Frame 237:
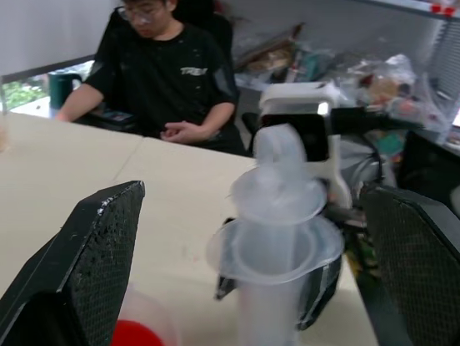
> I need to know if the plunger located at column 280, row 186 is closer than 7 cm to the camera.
nope
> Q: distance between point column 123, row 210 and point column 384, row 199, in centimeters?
6.9
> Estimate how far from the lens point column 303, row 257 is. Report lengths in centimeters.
13.4
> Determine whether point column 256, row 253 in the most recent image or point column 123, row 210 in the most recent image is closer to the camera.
point column 123, row 210 in the most recent image
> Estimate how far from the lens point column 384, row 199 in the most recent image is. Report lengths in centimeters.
8.8
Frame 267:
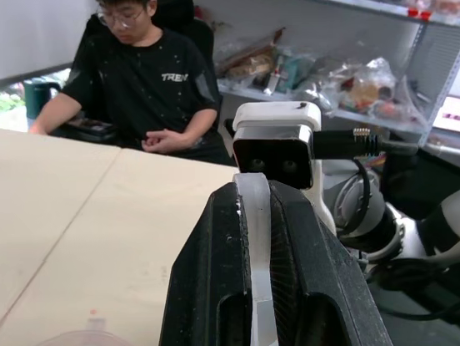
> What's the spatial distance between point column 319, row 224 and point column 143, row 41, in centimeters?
111.0
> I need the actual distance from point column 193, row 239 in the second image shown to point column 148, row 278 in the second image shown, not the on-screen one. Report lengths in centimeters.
35.1
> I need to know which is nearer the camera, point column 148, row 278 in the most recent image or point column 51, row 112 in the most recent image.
point column 148, row 278 in the most recent image
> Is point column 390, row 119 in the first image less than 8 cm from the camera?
nope
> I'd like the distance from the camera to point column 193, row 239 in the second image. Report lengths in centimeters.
7.4
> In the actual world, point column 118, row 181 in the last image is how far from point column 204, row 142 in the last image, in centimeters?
57.8
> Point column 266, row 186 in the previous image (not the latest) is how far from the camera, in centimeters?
13.8
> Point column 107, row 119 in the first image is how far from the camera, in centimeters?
96.8
